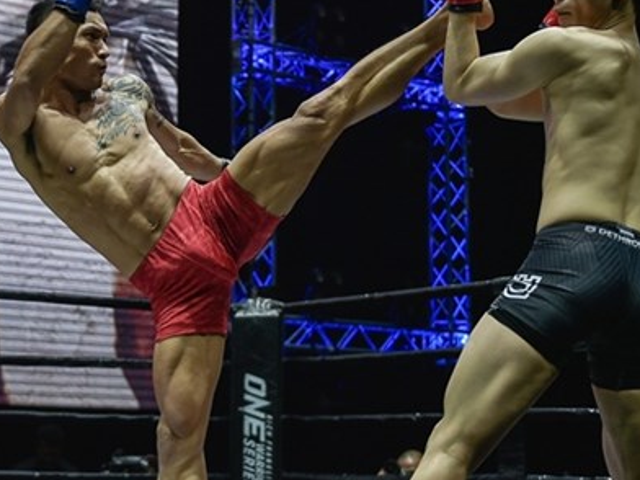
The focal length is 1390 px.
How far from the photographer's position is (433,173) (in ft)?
27.8

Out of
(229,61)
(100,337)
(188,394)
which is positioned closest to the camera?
(188,394)

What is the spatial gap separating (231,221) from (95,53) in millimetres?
577

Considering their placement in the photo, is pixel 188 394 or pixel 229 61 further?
pixel 229 61

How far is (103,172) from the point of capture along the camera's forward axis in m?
3.48

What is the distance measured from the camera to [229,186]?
3404 mm

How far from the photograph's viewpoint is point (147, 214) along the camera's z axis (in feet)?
11.3

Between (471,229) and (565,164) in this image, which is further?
(471,229)

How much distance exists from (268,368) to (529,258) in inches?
97.0

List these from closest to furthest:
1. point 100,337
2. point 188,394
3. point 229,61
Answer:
point 188,394, point 100,337, point 229,61

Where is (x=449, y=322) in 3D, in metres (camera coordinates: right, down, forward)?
(0.76, 0.48, 8.16)

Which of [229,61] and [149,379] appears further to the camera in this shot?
[229,61]

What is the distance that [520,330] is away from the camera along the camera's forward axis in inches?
97.4

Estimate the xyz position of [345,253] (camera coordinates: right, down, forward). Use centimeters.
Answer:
(16, 9, 884)

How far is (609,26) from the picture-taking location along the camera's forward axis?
268 cm

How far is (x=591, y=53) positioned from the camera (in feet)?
8.47

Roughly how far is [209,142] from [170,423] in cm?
490

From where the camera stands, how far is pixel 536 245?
2.59 m

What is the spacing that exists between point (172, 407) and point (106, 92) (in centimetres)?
90

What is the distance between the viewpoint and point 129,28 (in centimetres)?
667

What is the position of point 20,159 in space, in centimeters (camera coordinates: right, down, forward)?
(-75, -20, 347)

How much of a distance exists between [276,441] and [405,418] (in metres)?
0.59

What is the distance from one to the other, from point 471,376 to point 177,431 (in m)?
1.05
